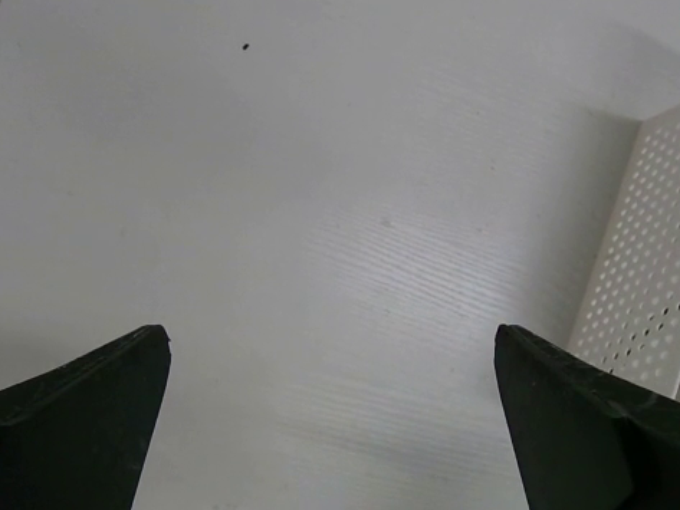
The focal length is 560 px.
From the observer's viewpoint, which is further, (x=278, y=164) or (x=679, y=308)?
(x=278, y=164)

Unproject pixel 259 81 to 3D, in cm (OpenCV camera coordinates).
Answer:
(-4.9, -10.5, 34.4)

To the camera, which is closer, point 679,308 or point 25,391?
point 25,391

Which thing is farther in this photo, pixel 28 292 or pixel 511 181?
pixel 511 181

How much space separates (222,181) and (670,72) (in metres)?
0.325

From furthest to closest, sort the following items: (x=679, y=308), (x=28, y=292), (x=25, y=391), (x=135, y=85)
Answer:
(x=135, y=85), (x=28, y=292), (x=679, y=308), (x=25, y=391)

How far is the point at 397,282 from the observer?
34.7 cm

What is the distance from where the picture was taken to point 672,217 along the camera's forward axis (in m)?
0.318

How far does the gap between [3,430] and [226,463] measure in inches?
10.07

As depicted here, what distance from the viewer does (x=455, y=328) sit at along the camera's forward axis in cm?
35.1

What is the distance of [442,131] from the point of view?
362 mm

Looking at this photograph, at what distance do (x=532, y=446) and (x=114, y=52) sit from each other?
0.316 meters

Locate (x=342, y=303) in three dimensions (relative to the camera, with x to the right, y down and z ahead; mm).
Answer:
(2, 30, 339)

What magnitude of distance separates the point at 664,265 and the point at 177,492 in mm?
300

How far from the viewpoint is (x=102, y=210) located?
1.048 ft

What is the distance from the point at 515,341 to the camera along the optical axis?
0.128m

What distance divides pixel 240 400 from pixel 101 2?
0.244 metres

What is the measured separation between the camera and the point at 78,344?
1.016 feet

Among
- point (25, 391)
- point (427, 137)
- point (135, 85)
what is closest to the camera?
point (25, 391)

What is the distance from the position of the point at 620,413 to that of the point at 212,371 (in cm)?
26.8

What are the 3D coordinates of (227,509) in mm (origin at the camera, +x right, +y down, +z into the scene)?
(-64, 145, 315)

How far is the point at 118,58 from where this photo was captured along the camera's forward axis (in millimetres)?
329

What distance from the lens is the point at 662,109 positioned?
39.5 centimetres
